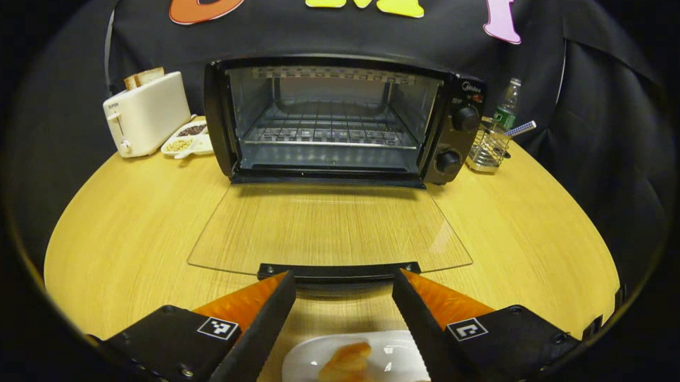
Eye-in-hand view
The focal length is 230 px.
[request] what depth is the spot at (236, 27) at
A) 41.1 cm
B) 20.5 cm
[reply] A) 41.1 cm
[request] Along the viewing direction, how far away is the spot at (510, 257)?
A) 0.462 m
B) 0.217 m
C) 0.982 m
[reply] B) 0.217 m
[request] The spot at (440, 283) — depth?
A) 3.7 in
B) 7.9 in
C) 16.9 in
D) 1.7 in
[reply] B) 7.9 in
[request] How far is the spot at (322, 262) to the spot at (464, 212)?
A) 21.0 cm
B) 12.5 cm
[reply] A) 21.0 cm
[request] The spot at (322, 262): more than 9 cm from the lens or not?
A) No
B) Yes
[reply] B) Yes
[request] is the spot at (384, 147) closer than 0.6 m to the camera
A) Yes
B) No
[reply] A) Yes
